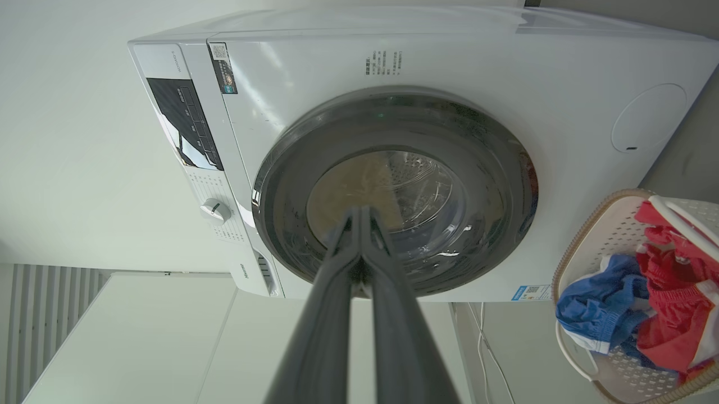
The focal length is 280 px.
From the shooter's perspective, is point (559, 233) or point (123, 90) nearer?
point (559, 233)

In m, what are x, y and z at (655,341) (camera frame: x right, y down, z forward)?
(0.448, 0.214, 0.387)

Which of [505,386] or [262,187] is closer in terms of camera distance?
[262,187]

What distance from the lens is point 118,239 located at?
1401mm

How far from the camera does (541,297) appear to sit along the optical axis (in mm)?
695

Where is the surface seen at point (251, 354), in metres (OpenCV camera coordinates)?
(-0.438, 0.650, 1.140)

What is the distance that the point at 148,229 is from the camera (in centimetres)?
134.5

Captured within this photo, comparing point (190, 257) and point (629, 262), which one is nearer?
point (629, 262)

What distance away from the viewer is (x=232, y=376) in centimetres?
107.5

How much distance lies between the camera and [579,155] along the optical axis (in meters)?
0.435

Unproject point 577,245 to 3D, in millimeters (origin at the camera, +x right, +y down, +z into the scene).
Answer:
(393, 83, 483)

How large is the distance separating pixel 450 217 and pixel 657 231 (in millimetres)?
306

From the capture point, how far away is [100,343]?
1.147 m

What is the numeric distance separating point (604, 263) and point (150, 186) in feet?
4.944

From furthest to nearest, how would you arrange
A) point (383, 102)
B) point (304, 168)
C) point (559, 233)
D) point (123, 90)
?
point (123, 90)
point (559, 233)
point (304, 168)
point (383, 102)

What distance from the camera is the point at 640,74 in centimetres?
35.8

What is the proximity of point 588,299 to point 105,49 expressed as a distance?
53.96 inches

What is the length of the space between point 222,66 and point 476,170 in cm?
38.8

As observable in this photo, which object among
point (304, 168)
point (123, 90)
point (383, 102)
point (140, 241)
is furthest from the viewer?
point (140, 241)

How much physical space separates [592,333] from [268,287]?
2.140 ft

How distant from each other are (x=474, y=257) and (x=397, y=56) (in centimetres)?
40.5

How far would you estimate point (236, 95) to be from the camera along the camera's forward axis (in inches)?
15.22

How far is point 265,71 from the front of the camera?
1.200 feet
